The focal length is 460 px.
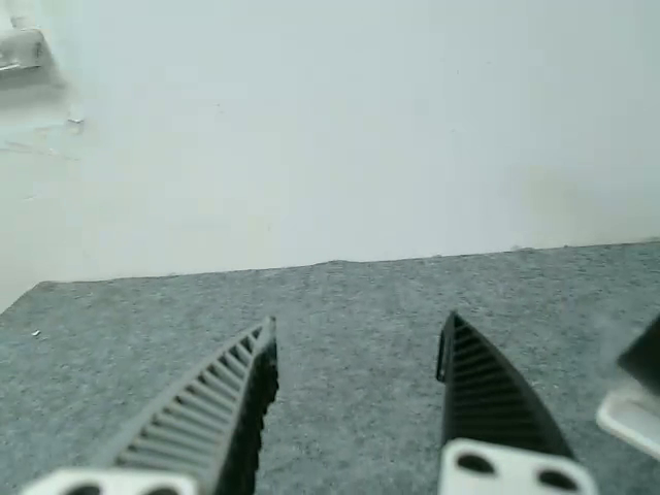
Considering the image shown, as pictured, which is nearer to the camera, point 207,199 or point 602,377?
point 602,377

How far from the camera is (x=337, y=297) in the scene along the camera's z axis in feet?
1.412

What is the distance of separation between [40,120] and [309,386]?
1.221ft

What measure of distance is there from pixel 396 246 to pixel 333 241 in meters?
0.064

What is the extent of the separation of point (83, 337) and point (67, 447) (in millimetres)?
149

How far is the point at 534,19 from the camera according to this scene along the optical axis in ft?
1.161

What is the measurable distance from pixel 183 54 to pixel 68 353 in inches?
11.49

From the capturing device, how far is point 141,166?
0.467 metres

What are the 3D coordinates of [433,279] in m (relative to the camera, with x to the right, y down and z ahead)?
(0.096, 0.028, 0.427)

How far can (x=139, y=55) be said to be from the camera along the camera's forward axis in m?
0.415

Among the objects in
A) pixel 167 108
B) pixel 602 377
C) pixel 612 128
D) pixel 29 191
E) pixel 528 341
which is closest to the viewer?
pixel 602 377

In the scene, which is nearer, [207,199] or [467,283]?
[467,283]

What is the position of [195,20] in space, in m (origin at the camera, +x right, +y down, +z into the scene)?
(-0.112, -0.193, 0.394)

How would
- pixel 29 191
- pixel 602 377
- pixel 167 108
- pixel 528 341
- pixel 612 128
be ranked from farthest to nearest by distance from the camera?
pixel 29 191
pixel 167 108
pixel 612 128
pixel 528 341
pixel 602 377

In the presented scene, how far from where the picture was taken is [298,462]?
27.7 cm

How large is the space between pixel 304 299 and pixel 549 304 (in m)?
0.208

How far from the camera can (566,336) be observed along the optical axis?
0.334m

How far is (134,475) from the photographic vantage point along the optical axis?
0.074 m

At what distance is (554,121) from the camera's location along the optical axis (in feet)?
1.264

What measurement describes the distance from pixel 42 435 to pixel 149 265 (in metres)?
0.222

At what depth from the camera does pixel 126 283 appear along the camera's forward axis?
546 mm

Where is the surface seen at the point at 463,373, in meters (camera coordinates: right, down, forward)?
(0.030, 0.027, 0.103)

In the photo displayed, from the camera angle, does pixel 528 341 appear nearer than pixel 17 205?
Yes
